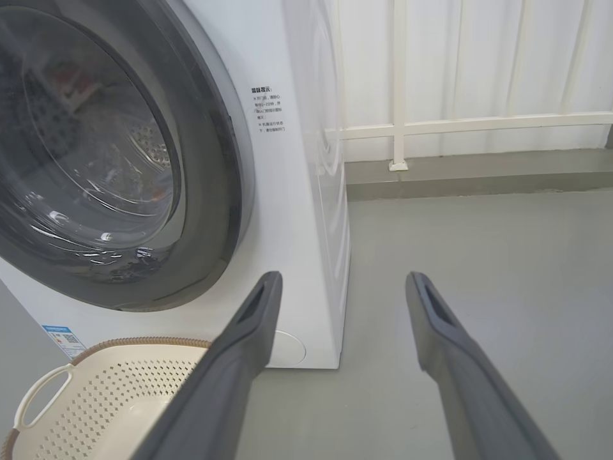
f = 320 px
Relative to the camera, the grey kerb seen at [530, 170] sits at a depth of 1.012m.
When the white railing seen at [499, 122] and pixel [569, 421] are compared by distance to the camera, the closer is pixel [569, 421].
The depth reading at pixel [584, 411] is 0.430m.
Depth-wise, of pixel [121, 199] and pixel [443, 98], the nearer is pixel [121, 199].
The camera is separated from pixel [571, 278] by 0.659m.
